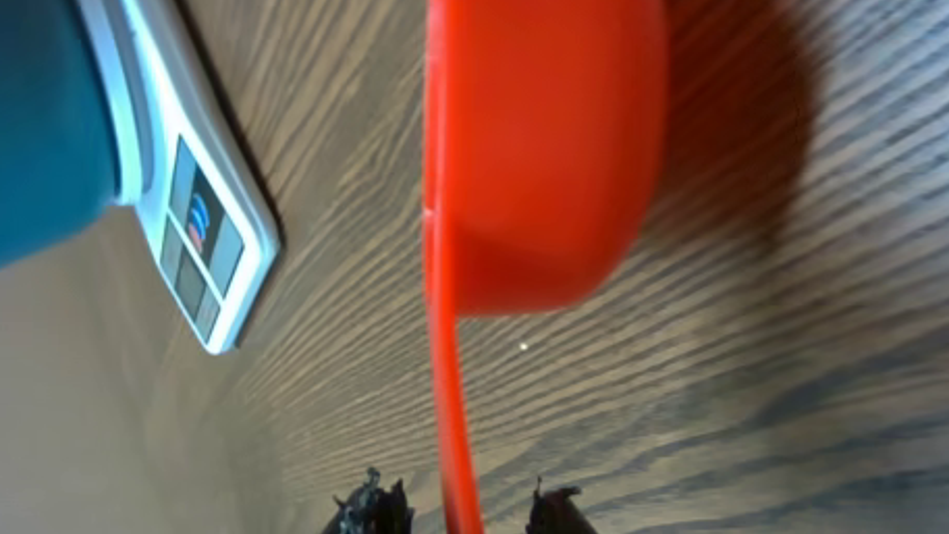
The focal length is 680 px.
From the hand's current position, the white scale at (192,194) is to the left.
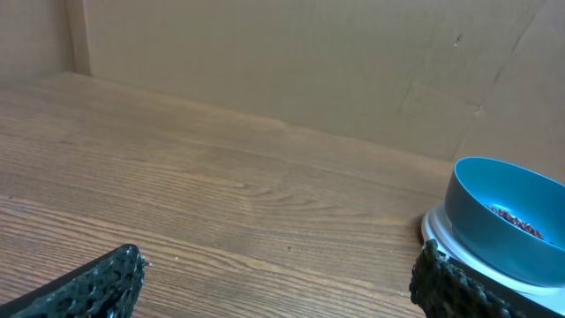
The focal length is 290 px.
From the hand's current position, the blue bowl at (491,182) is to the right.
